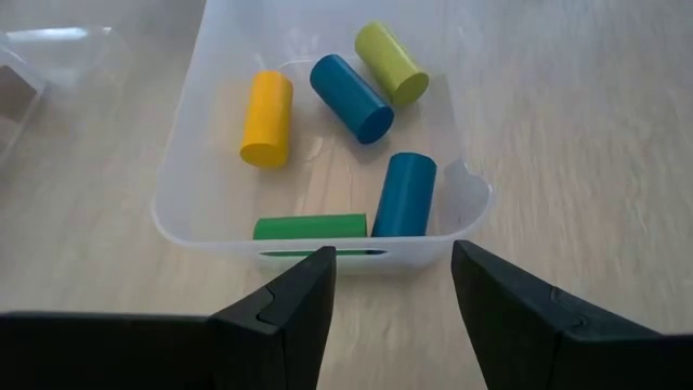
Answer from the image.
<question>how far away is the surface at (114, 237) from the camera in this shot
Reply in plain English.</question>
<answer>Depth: 22.8 centimeters.</answer>
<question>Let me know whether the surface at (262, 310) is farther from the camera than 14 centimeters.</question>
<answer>No</answer>
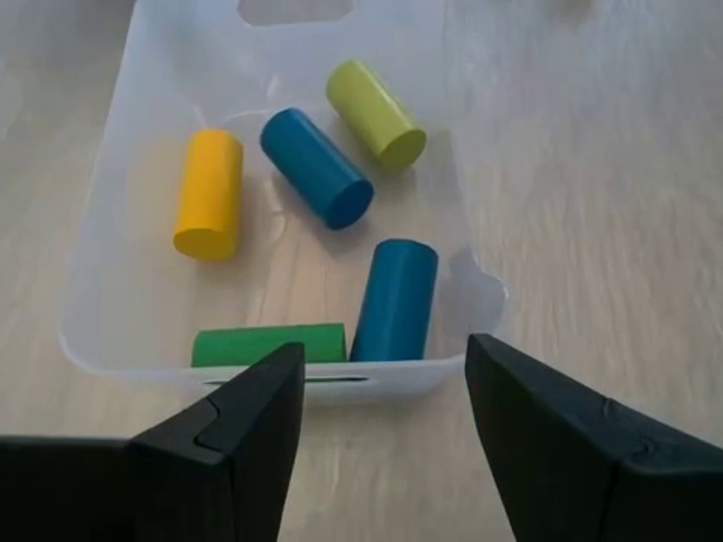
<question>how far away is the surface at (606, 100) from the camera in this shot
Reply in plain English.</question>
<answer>Depth: 28.7 centimeters.</answer>
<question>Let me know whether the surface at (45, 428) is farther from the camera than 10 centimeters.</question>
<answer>Yes</answer>
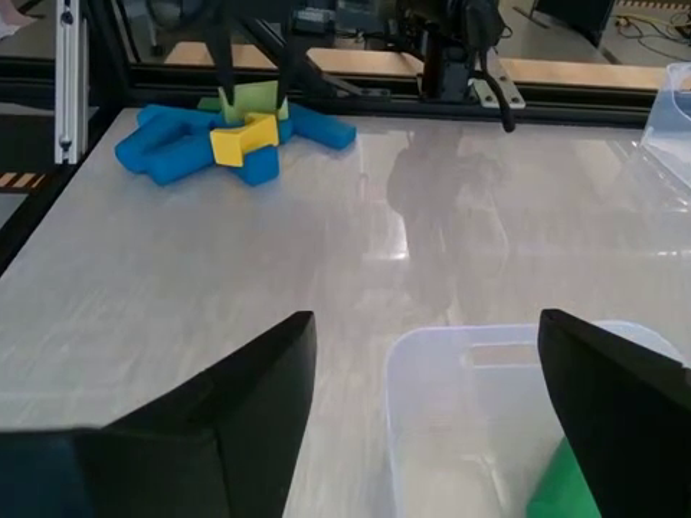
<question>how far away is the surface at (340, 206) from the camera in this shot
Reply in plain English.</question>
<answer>Depth: 40.4 centimeters.</answer>
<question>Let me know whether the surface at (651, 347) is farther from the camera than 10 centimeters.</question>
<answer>Yes</answer>
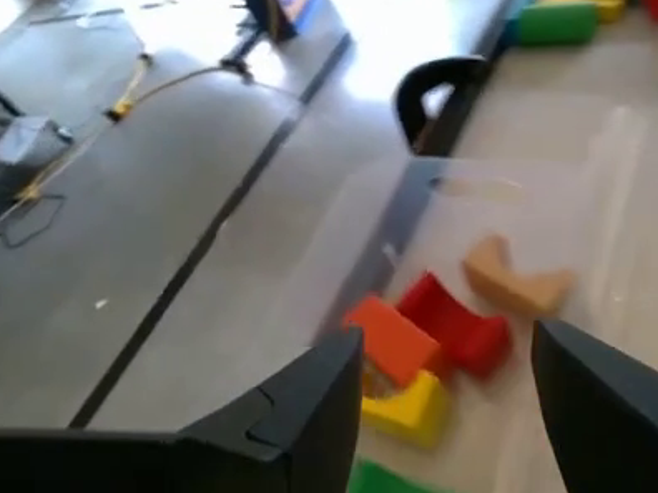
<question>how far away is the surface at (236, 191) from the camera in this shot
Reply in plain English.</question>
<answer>Depth: 205.8 centimeters.</answer>
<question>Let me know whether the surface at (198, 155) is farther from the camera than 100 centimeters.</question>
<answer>Yes</answer>
